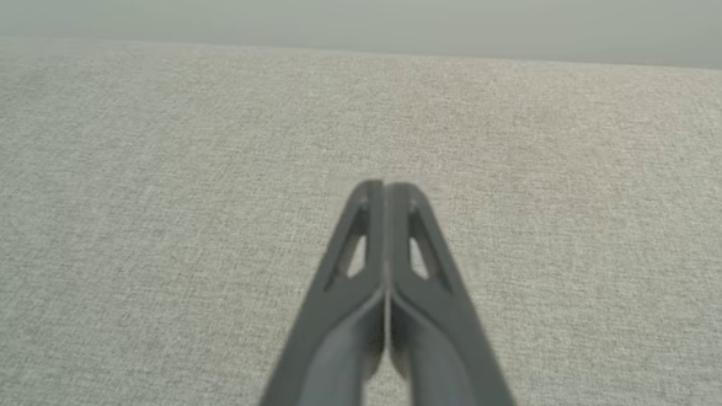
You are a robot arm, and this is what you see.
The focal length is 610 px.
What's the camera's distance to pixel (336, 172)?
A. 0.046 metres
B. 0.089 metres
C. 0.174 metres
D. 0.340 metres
D.
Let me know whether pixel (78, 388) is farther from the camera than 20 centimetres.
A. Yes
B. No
A.
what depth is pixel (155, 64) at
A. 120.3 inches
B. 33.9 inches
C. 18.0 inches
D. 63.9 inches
C.
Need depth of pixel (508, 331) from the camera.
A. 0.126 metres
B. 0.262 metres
B.
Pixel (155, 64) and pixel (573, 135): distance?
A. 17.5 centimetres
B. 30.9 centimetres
B.
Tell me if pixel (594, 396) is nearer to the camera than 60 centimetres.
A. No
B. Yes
B.
